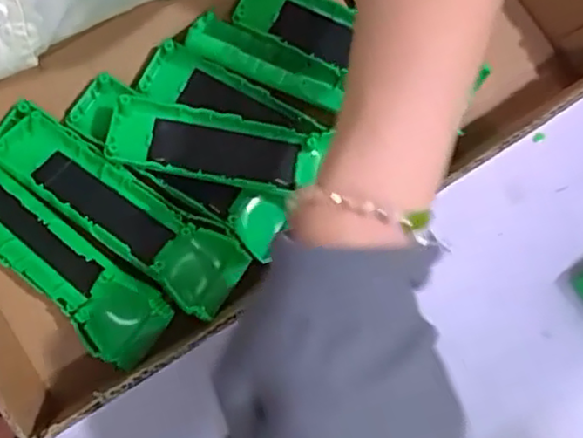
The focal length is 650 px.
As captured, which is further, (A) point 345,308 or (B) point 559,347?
(B) point 559,347

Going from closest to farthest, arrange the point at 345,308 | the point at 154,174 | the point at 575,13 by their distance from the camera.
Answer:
the point at 345,308
the point at 154,174
the point at 575,13

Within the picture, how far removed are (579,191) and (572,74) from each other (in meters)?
0.087

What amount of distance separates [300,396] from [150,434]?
16.6cm

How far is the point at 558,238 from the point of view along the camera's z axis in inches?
16.27

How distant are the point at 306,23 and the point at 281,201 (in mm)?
123

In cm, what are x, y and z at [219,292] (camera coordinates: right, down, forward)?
(-4.4, 4.3, 38.6)

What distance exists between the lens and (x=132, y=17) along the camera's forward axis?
40.3cm

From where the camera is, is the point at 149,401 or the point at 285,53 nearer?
the point at 149,401

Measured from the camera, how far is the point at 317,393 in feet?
0.729

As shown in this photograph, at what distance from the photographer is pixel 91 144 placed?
38.2 centimetres

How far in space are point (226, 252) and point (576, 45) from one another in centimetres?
26.9

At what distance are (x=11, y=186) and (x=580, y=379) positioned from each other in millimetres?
334

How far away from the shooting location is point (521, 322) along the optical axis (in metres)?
0.398

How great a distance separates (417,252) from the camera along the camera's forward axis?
261mm

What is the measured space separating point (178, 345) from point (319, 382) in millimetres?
144

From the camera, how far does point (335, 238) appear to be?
0.828 ft

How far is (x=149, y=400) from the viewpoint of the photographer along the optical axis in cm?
36.0

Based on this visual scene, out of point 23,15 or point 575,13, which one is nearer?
point 23,15

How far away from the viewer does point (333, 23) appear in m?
0.429

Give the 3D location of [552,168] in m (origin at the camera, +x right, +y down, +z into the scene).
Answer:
(0.156, -0.032, 0.420)

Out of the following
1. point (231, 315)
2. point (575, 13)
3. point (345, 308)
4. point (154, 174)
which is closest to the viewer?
point (345, 308)

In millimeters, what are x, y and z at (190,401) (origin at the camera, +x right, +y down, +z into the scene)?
(-56, 99, 361)
